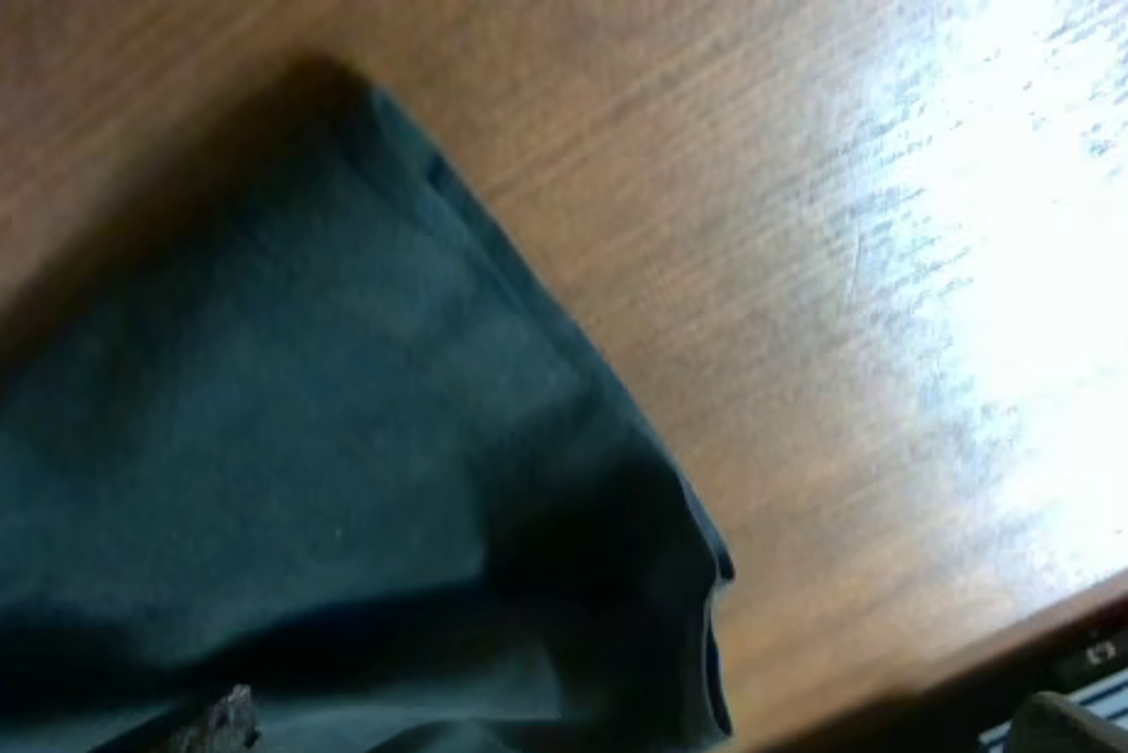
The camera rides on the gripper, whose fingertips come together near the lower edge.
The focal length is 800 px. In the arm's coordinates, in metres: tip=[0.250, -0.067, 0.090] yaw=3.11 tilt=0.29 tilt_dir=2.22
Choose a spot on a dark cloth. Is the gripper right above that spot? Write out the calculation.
Dark cloth: pixel (310, 489)
Spot straight below the gripper: (552, 331)
Error right in the image ≈ -0.057 m
Error up in the image ≈ -0.032 m
Image right, in the arm's axes = (cos(yaw), sin(yaw)) = (cos(3.11), sin(3.11)) = (-1.000, 0.032)
Image up, in the arm's axes = (-sin(yaw), cos(yaw)) = (-0.032, -1.000)
Move = error right × image right + error up × image up = -0.057 × (-1.000, 0.032) + (-0.032) × (-0.032, -1.000) = (0.058, 0.030) m
Target = tip + move = (0.250, -0.067) + (0.058, 0.030) = (0.308, -0.037) m
Length of the move = √(0.058² + 0.030²) = 0.065 m
Lined up (within 0.02 m)? 0.065 ≥ 0.02, so no
